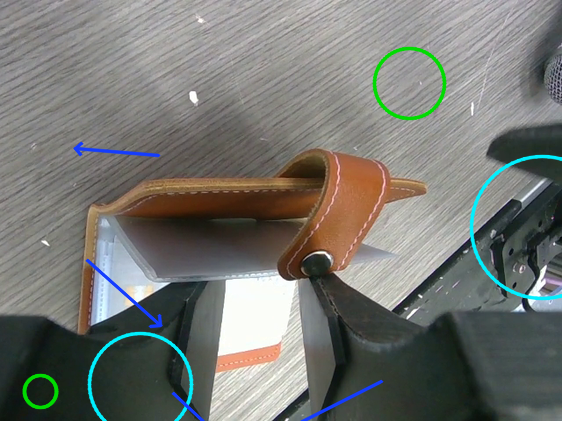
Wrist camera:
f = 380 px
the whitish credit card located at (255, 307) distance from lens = 18.9 cm.
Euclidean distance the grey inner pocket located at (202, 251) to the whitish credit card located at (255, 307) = 8.5 cm.
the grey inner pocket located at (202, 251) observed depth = 11.3 cm.
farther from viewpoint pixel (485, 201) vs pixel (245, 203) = Pixel (485, 201).
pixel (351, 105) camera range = 19.7 cm.
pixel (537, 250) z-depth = 33.0 cm.
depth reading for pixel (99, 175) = 14.3 cm.
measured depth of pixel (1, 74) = 11.9 cm.
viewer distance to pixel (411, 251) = 25.9 cm.
